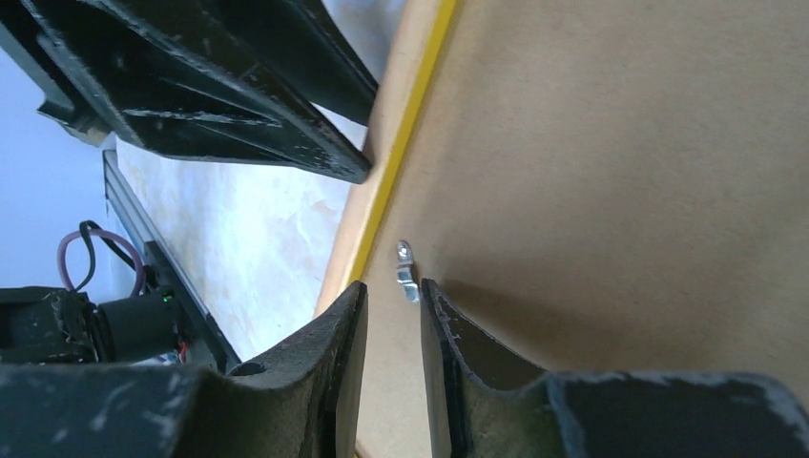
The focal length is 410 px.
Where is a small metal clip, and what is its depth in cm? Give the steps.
Location: (405, 276)
Opposite edges: (400, 240), (410, 301)
Apparent span = sqrt((410 - 400)^2 + (301 - 240)^2) = 62 px
Real span ≈ 2.4 cm
Distance from the camera = focal length * real span / apparent span = 410 * 2.4 / 62 = 15.9 cm
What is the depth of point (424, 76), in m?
0.134
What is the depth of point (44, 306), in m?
0.326
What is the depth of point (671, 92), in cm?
9.2
